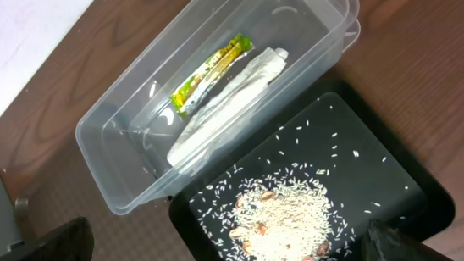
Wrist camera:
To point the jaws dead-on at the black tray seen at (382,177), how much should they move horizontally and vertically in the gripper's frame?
Move 6.9 inches right and 3.6 inches down.
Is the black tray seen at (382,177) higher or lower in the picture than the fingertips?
In the picture, the black tray seen at (382,177) appears higher than the fingertips.
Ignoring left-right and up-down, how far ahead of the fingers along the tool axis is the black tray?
About 7.5 inches.
